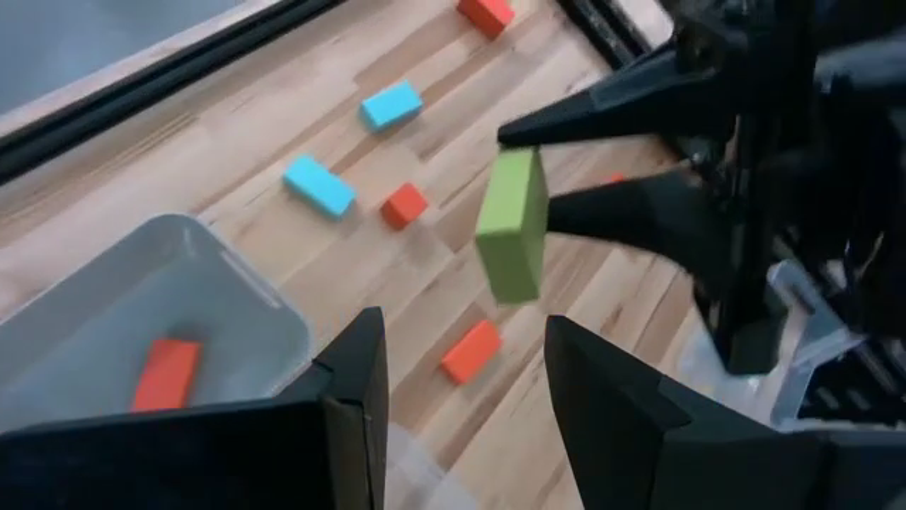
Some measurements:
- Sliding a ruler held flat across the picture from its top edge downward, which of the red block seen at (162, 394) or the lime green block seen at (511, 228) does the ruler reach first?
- The lime green block.
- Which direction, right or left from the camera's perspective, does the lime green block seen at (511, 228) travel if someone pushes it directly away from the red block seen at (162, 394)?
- Right.
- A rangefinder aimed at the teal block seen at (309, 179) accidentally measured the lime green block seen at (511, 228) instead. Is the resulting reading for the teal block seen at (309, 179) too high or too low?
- Too low.
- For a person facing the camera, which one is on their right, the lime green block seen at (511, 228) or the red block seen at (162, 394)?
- The red block.
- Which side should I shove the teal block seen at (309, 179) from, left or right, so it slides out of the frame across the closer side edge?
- Right.
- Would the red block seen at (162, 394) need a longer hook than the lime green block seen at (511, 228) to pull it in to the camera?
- Yes.
